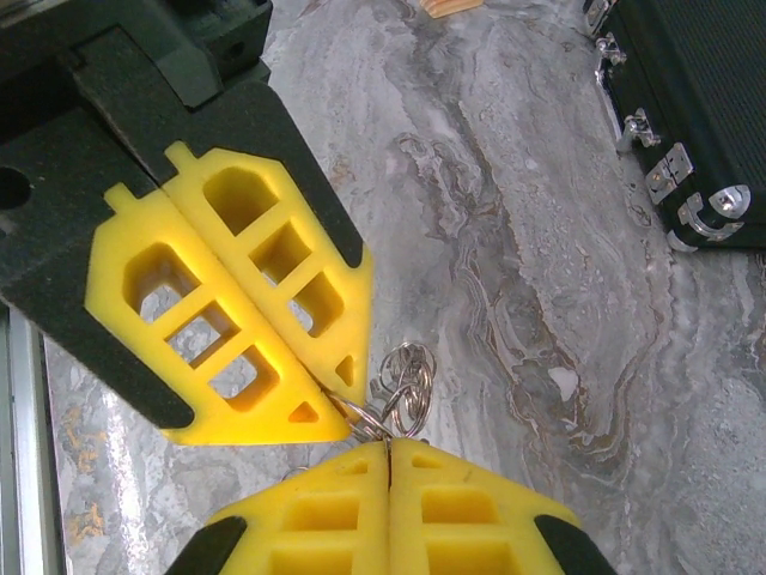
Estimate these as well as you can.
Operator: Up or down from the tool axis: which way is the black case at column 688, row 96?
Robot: Up.
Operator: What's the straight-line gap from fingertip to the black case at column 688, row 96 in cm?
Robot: Approx. 36.7cm.
